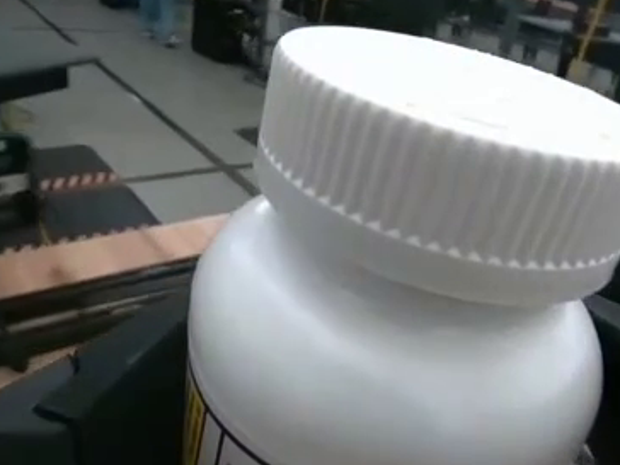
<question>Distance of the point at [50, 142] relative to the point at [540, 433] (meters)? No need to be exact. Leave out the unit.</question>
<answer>3.26</answer>
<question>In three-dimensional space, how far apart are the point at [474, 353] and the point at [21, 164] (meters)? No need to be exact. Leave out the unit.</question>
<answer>0.32</answer>
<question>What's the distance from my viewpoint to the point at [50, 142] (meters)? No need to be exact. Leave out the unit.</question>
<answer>2.97</answer>
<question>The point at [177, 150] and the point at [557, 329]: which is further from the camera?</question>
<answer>point at [177, 150]</answer>
